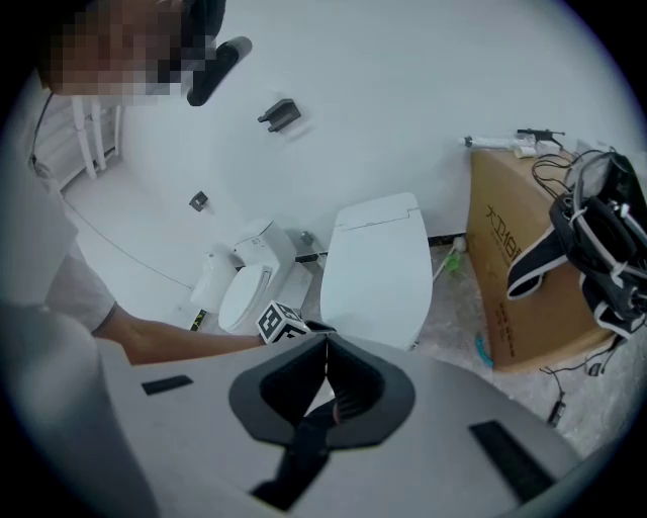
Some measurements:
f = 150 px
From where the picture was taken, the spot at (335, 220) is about one hundred two centimetres away.
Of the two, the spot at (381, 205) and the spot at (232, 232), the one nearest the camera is the spot at (381, 205).
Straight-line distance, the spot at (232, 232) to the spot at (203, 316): one hundred fifty-five centimetres.
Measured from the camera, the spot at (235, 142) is seventy-one centimetres away.
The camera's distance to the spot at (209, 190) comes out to one hundred six centimetres.
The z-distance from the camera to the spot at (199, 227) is one hundred fifty-two centimetres.
